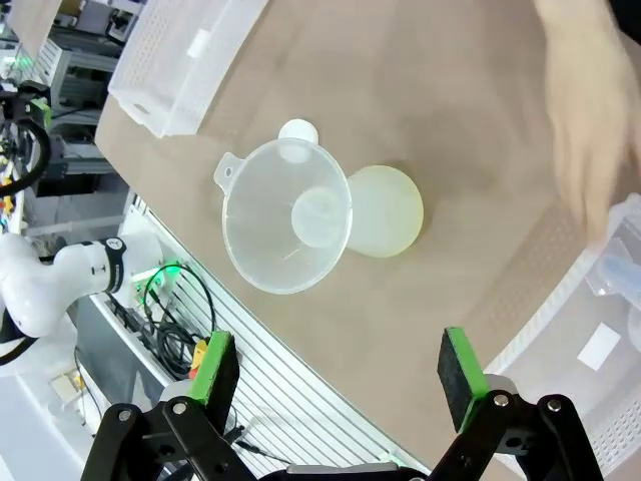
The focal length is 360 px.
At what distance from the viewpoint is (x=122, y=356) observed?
86.0cm

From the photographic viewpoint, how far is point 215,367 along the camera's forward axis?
111 mm

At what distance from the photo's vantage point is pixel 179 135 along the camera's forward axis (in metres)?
0.55

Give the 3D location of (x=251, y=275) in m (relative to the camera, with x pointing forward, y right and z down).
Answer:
(0.238, -0.048, 0.020)

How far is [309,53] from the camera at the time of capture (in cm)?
43.3

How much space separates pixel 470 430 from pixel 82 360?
1.31m

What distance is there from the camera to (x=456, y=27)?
0.35 m

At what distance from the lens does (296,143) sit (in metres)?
0.22

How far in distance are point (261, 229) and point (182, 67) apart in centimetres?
45.3

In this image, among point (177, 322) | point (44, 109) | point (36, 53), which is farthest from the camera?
point (36, 53)

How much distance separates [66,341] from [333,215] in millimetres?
2945

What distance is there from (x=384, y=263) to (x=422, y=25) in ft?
0.96

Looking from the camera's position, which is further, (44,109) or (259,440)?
(259,440)

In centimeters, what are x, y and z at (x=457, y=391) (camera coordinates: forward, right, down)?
(10.9, 4.5, 4.9)

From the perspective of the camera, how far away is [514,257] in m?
0.36

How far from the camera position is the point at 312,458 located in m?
0.69

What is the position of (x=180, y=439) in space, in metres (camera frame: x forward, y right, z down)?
(0.078, -0.036, 0.049)

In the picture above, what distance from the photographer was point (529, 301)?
0.35 metres

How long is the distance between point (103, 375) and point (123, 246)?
532 millimetres

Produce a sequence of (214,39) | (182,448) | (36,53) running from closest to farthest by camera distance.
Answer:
(182,448) < (214,39) < (36,53)

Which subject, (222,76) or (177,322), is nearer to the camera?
(222,76)

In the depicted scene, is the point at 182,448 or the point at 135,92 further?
the point at 135,92

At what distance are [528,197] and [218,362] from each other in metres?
0.36
